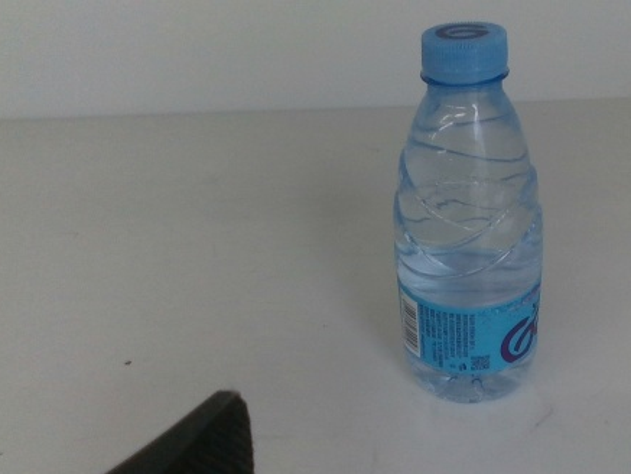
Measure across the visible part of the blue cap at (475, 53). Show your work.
Actual size ~ 3.0 cm
Endpoints: (422, 53), (507, 53)
Size in pixels = 507 - 422 = 85 px
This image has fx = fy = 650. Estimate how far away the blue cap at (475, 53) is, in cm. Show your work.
Depth = focal length * actual size / size in pixels = 650 * 3.0 / 85 = 22.9 cm
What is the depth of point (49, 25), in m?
0.576
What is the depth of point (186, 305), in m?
0.378
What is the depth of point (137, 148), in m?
0.555
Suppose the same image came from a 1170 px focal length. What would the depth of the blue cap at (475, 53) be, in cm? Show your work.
Depth = focal length * actual size / size in pixels = 1170 * 3.0 / 85 = 41.3 cm
